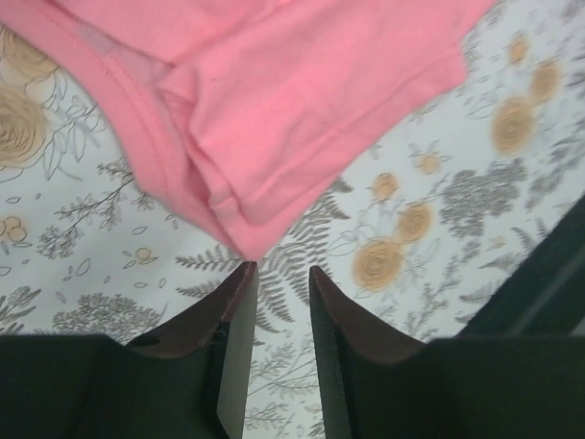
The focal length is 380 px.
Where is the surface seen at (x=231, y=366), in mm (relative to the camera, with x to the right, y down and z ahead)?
(-14, 33, 84)

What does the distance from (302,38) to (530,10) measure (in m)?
0.181

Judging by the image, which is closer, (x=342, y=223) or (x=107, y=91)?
(x=107, y=91)

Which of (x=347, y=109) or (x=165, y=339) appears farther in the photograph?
(x=347, y=109)

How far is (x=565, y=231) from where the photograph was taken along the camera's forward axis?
34.0 centimetres

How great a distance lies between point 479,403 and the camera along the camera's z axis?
0.030m

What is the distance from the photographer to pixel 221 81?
0.185 metres

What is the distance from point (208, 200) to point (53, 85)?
9.2 centimetres

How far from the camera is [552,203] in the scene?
1.065 ft

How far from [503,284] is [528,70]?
174mm

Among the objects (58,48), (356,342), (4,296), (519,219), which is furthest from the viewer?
(519,219)

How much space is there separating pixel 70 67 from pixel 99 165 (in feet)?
0.157

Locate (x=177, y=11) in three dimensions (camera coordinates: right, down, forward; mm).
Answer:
(-57, -103, 185)

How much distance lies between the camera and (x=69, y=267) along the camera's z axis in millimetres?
201

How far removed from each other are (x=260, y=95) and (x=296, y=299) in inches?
5.31

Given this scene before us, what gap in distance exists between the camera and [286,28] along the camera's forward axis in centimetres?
19.5

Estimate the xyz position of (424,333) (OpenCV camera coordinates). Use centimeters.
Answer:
(10.8, 9.4, 31.0)

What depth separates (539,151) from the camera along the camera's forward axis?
11.94 inches

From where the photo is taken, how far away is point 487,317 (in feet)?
1.089

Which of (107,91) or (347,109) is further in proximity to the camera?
(347,109)

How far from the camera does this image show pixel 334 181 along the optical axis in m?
0.244

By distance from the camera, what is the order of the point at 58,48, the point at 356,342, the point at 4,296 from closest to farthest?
the point at 356,342 < the point at 58,48 < the point at 4,296

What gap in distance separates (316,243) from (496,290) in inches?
7.20
